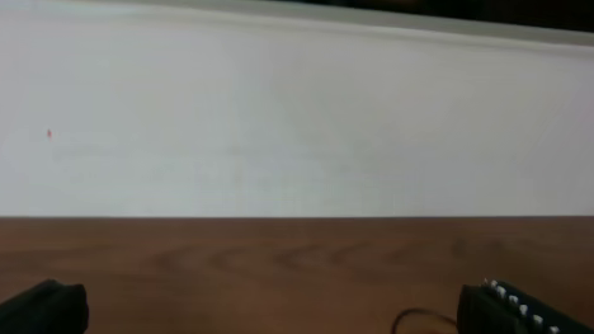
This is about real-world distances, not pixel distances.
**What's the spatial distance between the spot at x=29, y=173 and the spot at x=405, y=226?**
0.671 m

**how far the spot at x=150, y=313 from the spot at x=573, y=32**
0.824 m

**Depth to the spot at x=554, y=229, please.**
0.892 m

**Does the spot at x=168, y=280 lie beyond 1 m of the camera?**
Nope

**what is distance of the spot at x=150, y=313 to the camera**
0.575 m

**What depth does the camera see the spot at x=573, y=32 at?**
0.723 m

